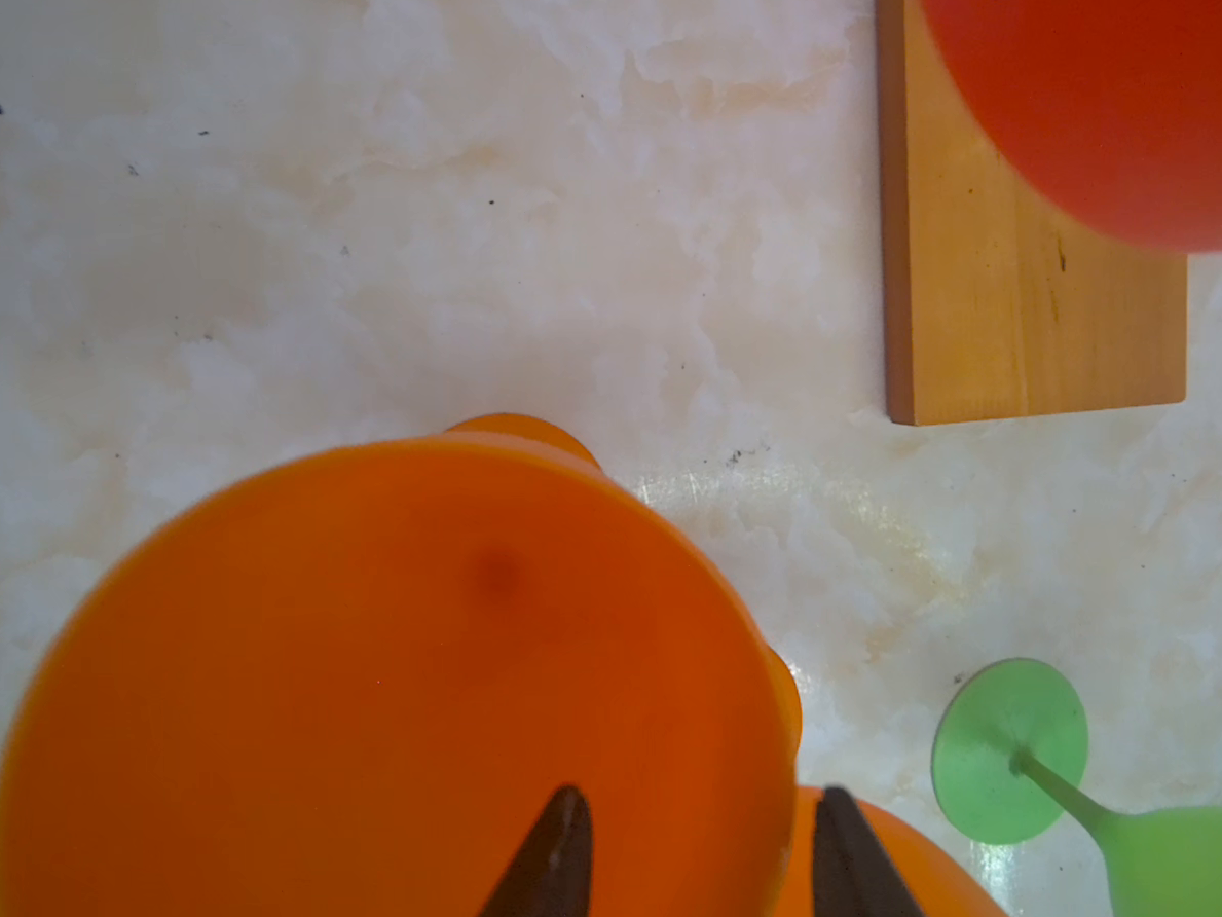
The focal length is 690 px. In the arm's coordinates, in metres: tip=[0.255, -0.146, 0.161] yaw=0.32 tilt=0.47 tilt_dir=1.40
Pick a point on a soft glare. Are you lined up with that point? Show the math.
Soft glare: pixel (803, 503)
Where the gripper would land: (586, 563)
Error right in the image ≈ 0.082 m
Error up in the image ≈ 0.017 m
Image right, in the arm's axes = (cos(yaw), sin(yaw)) = (cos(0.32), sin(0.32)) = (0.949, 0.315)
Image up, in the arm's axes = (-sin(yaw), cos(yaw)) = (-0.315, 0.949)
Move = error right × image right + error up × image up = 0.082 × (0.949, 0.315) + 0.017 × (-0.315, 0.949) = (0.072, 0.042) m
New position = tip + move = (0.255, -0.146) + (0.072, 0.042) = (0.327, -0.104) m
Length of the move = √(0.072² + 0.042²) = 0.083 m
Lined up (within 0.02 m)? 0.083 ≥ 0.02, so no
